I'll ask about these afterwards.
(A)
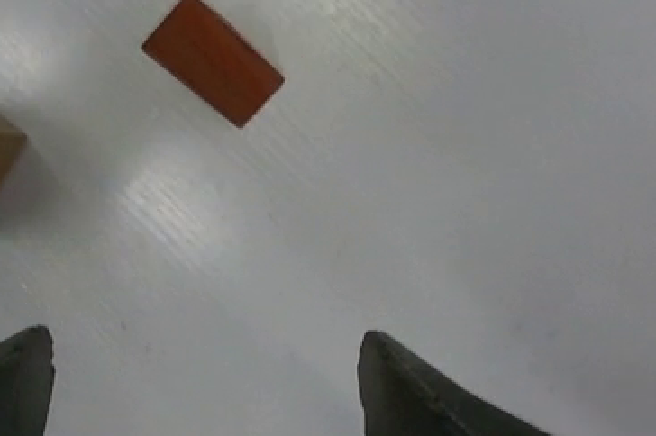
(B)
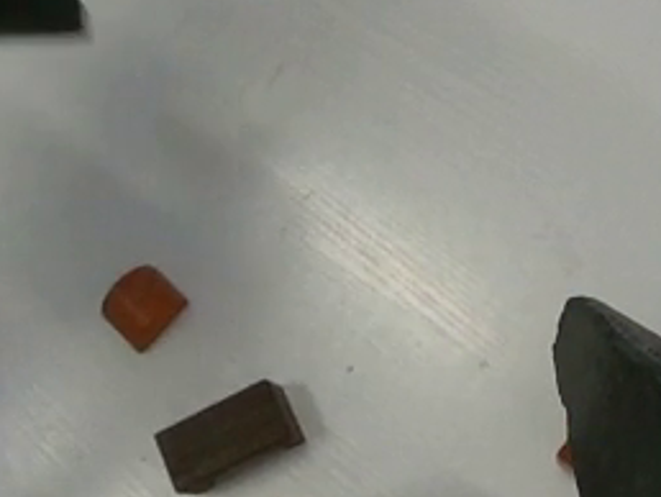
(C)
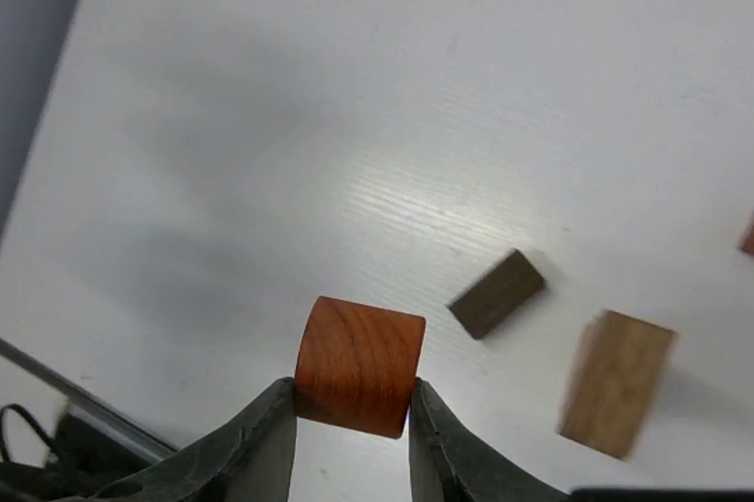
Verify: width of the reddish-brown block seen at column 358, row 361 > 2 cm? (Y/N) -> Y.
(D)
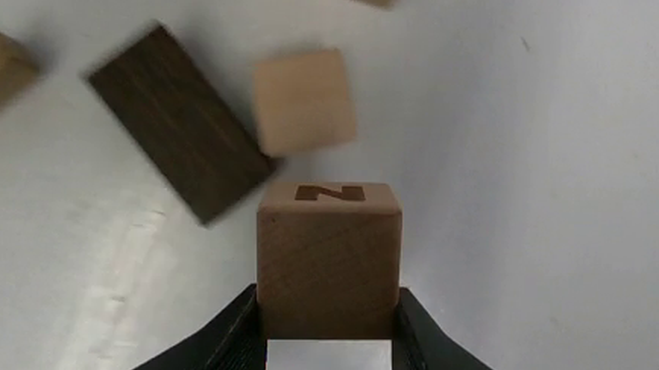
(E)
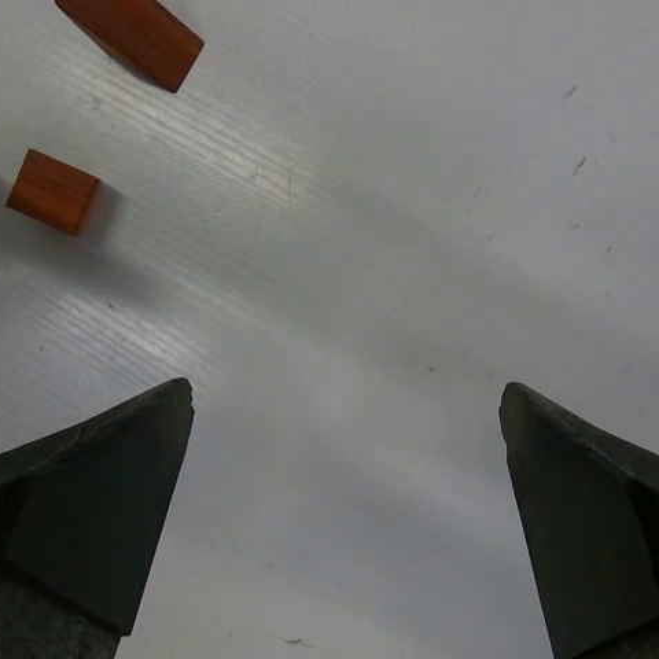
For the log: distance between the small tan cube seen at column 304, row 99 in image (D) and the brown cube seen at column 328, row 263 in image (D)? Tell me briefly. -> My estimate is 7.5 cm.
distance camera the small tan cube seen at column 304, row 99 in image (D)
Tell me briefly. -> 18.4 cm or so.
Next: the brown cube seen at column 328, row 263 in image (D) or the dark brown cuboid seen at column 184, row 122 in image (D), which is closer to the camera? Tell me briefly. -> The brown cube, I think.
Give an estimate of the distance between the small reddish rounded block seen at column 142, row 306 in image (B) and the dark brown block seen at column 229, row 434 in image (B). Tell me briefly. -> Straight line: 8.5 cm.
